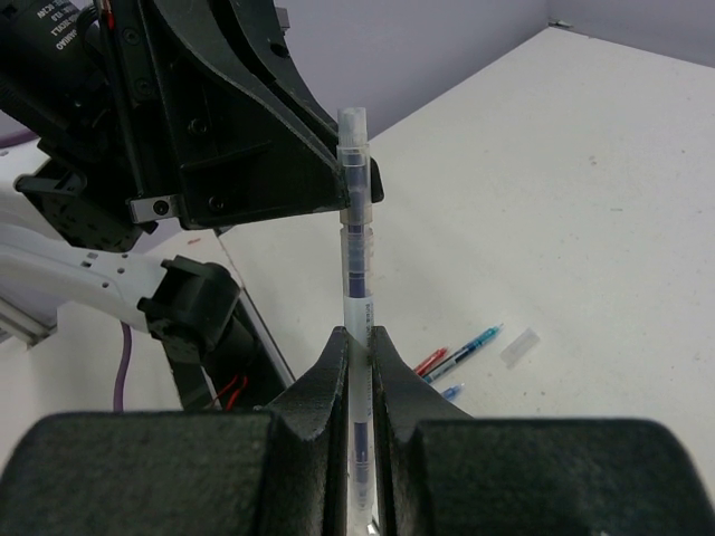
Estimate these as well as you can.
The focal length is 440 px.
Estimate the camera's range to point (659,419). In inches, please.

Looks like 14.2 inches.

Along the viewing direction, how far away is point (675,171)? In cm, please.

It's roughly 51.2 centimeters from the lens.

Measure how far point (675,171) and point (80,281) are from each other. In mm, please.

Just about 647 millimeters.

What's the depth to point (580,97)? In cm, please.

The depth is 64.4 centimeters.

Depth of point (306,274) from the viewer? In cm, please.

Approximately 58.2 centimeters.

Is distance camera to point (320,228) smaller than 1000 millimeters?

Yes.

